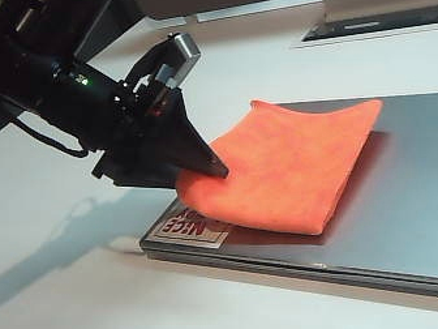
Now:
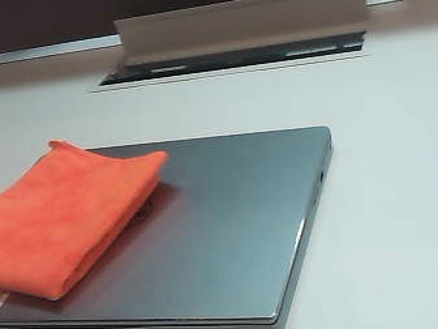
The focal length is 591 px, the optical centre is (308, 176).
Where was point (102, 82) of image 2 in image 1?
[303, 39]
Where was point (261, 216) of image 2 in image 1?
out of view
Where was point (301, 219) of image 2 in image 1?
out of view
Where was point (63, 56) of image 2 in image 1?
[267, 13]
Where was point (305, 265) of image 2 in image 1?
out of view
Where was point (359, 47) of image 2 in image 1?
out of view
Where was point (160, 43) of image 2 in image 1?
out of view
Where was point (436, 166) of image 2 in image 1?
out of view
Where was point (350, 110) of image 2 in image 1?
out of view
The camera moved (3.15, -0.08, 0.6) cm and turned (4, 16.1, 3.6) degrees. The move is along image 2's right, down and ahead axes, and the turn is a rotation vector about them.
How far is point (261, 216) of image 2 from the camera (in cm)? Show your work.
Same point in image 1: out of view, so can't triangulate
Depth by eye ≈ 47.5 cm
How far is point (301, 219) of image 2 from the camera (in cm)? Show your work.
Same point in image 1: out of view, so can't triangulate
Depth by eye ≈ 45.9 cm
